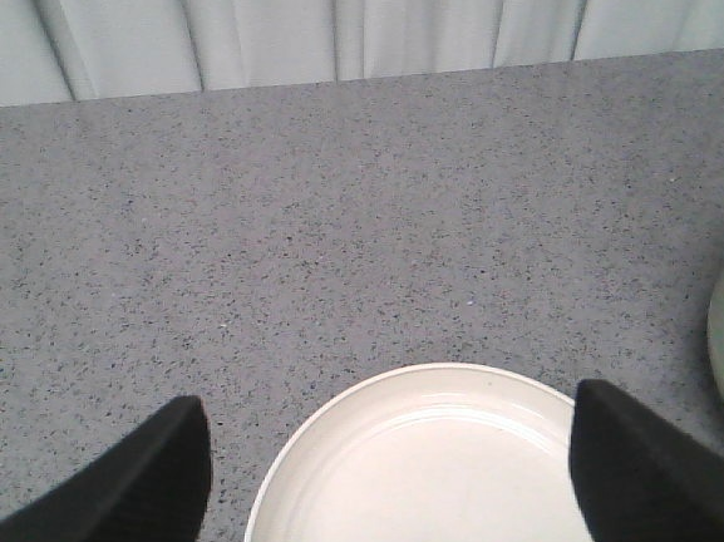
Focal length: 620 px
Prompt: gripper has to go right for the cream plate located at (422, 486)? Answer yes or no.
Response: yes

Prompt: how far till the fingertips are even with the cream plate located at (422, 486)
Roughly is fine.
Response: around 15 cm

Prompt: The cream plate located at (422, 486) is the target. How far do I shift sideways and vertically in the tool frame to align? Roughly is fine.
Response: right: 2 cm; down: 15 cm

